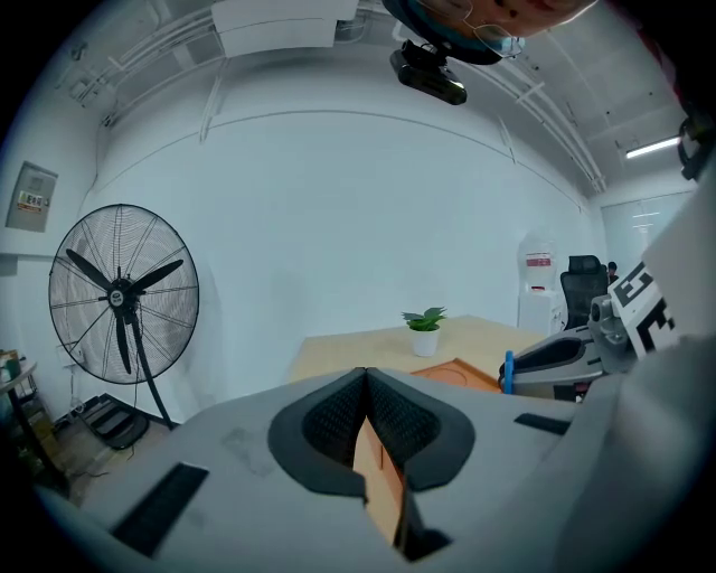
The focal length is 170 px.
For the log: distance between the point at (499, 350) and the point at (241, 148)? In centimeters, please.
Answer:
154.7 cm
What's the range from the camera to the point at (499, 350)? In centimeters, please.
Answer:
46.5 cm
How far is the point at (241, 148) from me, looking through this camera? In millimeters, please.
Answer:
680 mm
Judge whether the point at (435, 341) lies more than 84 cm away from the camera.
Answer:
No
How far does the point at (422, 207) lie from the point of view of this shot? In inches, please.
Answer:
35.1 in
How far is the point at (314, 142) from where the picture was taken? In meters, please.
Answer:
0.763 m
